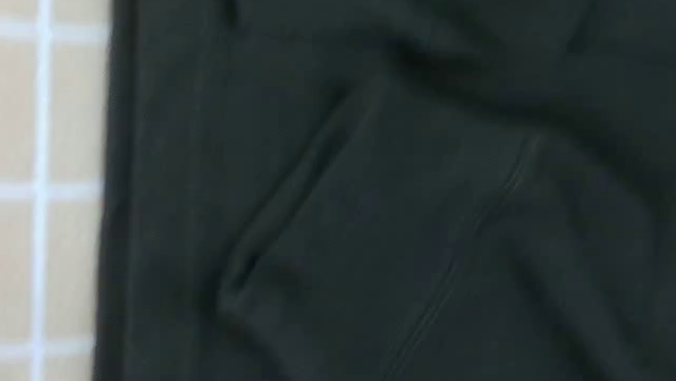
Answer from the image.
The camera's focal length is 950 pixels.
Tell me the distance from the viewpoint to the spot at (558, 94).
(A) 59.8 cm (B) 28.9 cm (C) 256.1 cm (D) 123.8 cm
(B)
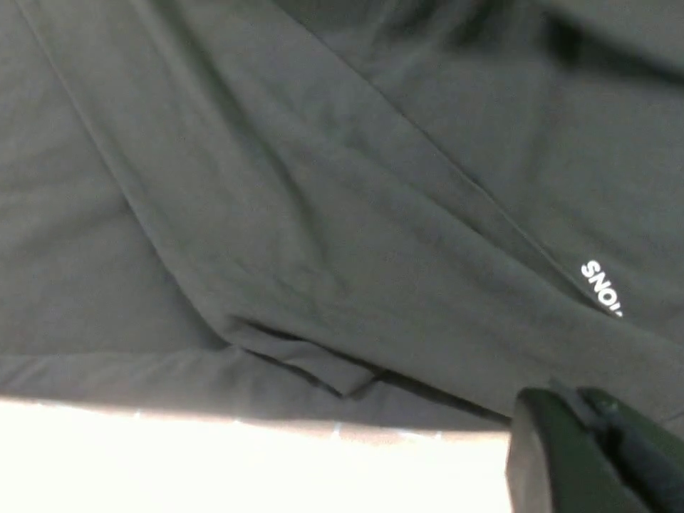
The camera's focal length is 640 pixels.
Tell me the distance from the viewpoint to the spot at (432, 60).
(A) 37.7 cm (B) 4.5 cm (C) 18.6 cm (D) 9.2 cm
(A)
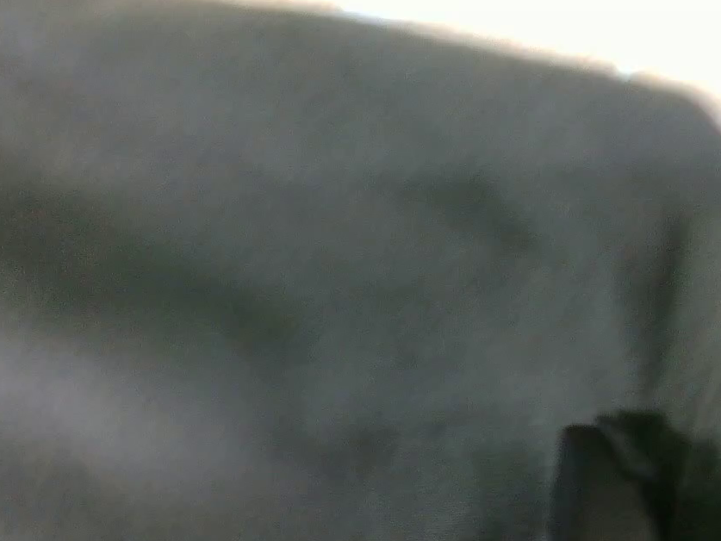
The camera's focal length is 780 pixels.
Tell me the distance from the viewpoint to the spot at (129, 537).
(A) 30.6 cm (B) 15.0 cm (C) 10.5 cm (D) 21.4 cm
(B)
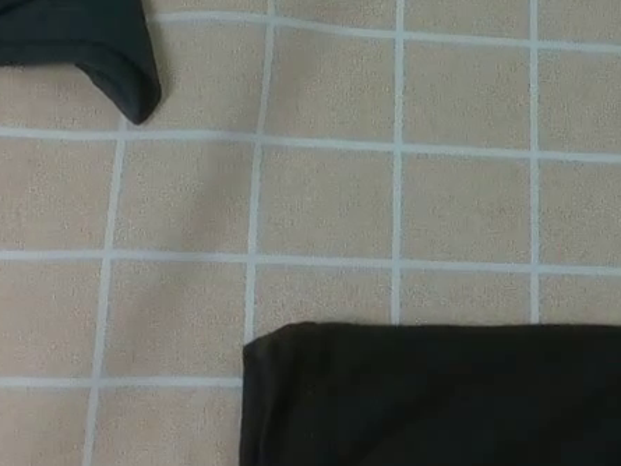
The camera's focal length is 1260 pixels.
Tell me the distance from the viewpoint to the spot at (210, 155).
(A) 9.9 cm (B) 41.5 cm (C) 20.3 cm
(B)
